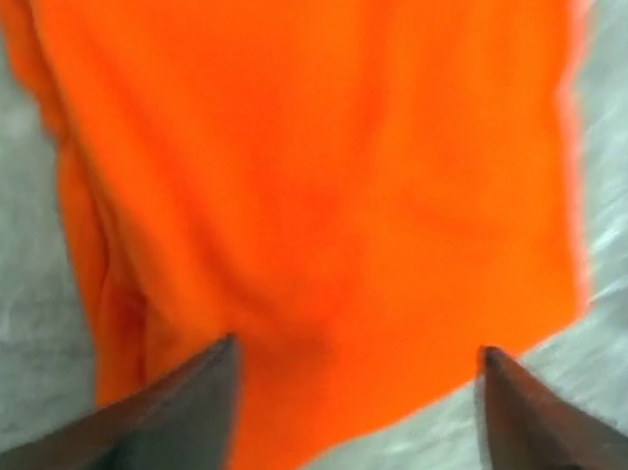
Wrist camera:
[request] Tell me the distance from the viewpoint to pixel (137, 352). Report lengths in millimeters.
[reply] Roughly 220 mm.
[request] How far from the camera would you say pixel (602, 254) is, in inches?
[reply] Roughly 15.0 in.
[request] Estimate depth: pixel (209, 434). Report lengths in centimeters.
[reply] Roughly 12.3 cm.
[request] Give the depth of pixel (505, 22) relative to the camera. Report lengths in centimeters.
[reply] Roughly 28.0 cm.
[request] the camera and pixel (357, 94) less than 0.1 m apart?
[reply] Nope.
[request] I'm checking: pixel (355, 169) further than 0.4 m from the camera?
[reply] Nope.
